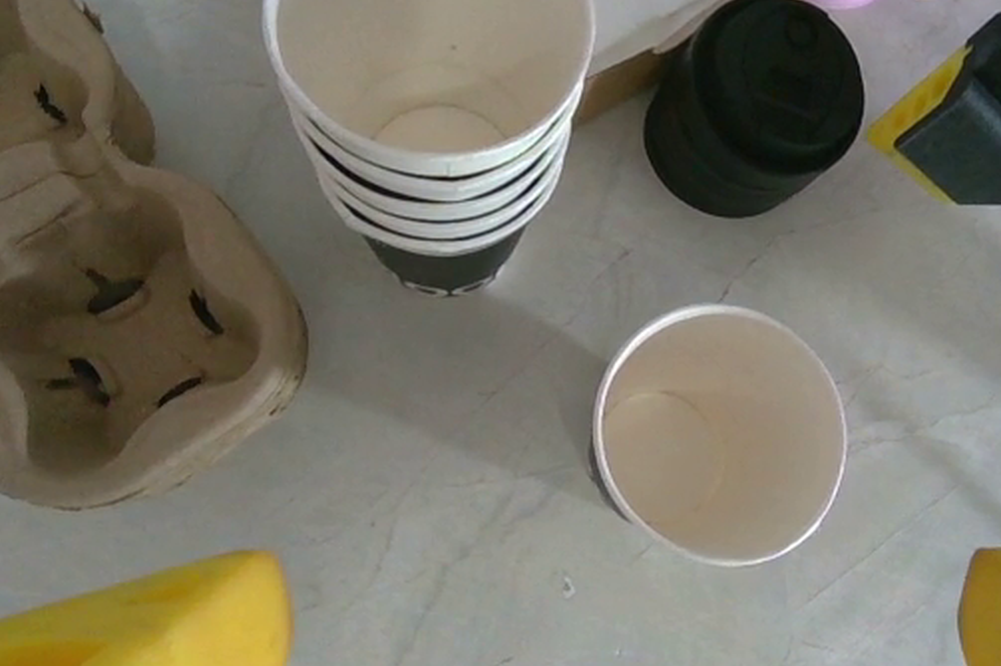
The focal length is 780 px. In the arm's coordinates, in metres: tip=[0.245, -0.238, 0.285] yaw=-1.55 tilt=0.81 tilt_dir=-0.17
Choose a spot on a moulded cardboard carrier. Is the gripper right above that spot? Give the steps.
Moulded cardboard carrier: pixel (112, 317)
Where the gripper would land: (499, 579)
Gap right in the picture ≈ -0.156 m
Gap up in the picture ≈ 0.096 m
Picture right, in the arm's axes = (cos(yaw), sin(yaw)) = (cos(-1.55), sin(-1.55)) = (0.021, -1.000)
Picture up, in the arm's axes = (-sin(yaw), cos(yaw)) = (1.000, 0.021)
Move = gap right × picture right + gap up × picture up = -0.156 × (0.021, -1.000) + 0.096 × (1.000, 0.021) = (0.093, 0.158) m
Goal = tip + move = (0.245, -0.238) + (0.093, 0.158) = (0.338, -0.080) m
Length of the move = √(0.093² + 0.158²) = 0.183 m
Lined up (within 0.02 m)? 0.183 ≥ 0.02, so no
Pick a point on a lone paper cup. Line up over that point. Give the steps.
Lone paper cup: pixel (721, 436)
Where the gripper would land: (499, 579)
Gap right in the picture ≈ 0.102 m
Gap up in the picture ≈ 0.065 m
Picture right, in the arm's axes = (cos(yaw), sin(yaw)) = (cos(-1.55), sin(-1.55)) = (0.021, -1.000)
Picture up, in the arm's axes = (-sin(yaw), cos(yaw)) = (1.000, 0.021)
Move = gap right × picture right + gap up × picture up = 0.102 × (0.021, -1.000) + 0.065 × (1.000, 0.021) = (0.067, -0.101) m
Goal = tip + move = (0.245, -0.238) + (0.067, -0.101) = (0.312, -0.339) m
Length of the move = √(0.067² + (-0.101)²) = 0.121 m
Lined up already (within 0.02 m)? 0.121 ≥ 0.02, so no
